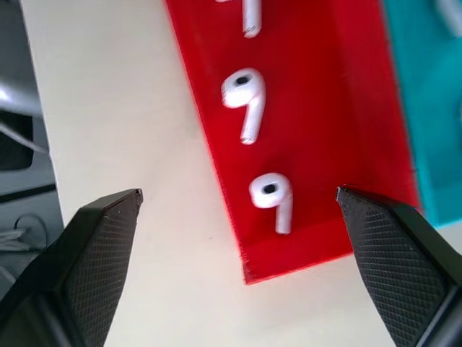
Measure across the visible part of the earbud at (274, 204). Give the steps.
True size ≈ 3.0 cm
Opposite edges: (266, 174), (282, 234)
Size in the image = sqrt((282 - 266)^2 + (234 - 174)^2) = 62 px
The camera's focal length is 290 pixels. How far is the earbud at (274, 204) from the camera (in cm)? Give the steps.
Distance = focal length * true size / size in the image = 290 * 3.0 / 62 = 14.0 cm
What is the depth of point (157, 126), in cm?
14.4
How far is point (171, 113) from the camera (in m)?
0.144
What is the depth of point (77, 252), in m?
0.061
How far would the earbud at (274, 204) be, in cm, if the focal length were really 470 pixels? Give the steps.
Distance = focal length * true size / size in the image = 470 * 3.0 / 62 = 22.7 cm
